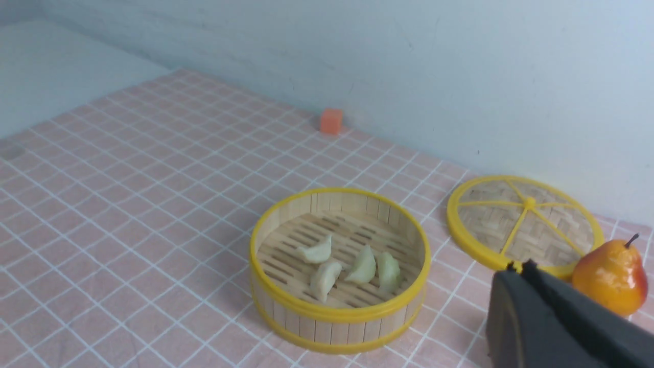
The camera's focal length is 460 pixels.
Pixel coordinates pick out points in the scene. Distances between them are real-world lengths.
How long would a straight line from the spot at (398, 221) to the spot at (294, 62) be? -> 45.4 cm.
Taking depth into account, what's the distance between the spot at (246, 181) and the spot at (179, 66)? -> 50.1 cm.
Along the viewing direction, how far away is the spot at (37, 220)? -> 69.7 cm.
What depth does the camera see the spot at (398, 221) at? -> 62.1 cm.
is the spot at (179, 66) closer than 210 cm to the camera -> Yep.
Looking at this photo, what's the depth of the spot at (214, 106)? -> 102.2 cm.
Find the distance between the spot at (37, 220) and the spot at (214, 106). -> 43.7 cm.
